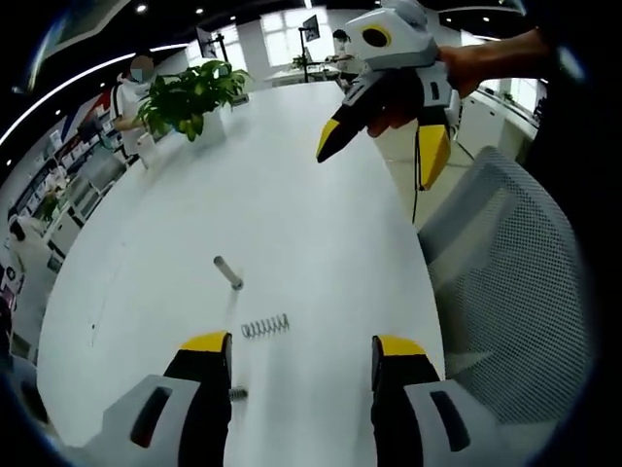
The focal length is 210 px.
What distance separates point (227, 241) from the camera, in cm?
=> about 30.4 cm
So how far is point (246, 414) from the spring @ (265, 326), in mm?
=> about 107 mm
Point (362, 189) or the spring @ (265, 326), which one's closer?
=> the spring @ (265, 326)
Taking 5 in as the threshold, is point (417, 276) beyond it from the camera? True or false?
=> true
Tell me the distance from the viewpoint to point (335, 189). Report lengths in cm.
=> about 34.7 cm
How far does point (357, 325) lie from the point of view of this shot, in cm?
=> about 20.3 cm
